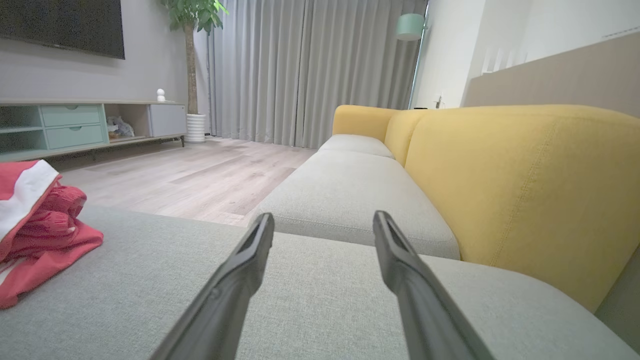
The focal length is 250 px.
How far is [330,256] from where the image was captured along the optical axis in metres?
0.405

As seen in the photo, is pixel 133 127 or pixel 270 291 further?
pixel 133 127

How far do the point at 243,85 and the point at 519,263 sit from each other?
3.870m

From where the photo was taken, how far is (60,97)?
184.4cm

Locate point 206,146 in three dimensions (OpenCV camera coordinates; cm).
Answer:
(-139.9, -65.2, 300.8)

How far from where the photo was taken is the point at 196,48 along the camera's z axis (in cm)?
327.2

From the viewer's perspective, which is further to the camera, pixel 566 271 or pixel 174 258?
pixel 566 271

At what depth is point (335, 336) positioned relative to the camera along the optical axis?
25.6 centimetres

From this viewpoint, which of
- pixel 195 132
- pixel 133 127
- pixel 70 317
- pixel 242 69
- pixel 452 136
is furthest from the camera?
pixel 242 69

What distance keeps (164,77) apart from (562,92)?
138.19 inches

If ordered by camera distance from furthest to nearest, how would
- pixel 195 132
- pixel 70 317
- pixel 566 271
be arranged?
pixel 195 132, pixel 566 271, pixel 70 317

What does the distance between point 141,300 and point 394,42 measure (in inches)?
148.63

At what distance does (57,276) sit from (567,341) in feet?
2.094

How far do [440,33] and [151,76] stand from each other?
3.030 metres

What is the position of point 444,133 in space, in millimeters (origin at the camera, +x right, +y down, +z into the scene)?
(488, -263, 966)

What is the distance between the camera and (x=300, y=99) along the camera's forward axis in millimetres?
3534

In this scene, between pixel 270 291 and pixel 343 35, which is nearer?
pixel 270 291

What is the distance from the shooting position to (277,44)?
3.348 metres

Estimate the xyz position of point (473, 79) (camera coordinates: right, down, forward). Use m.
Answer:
(0.950, -0.751, 1.506)

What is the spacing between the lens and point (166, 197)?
149.2 centimetres

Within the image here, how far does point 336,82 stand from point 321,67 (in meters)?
0.289

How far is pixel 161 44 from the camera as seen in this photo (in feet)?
8.906

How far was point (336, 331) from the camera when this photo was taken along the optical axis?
263mm
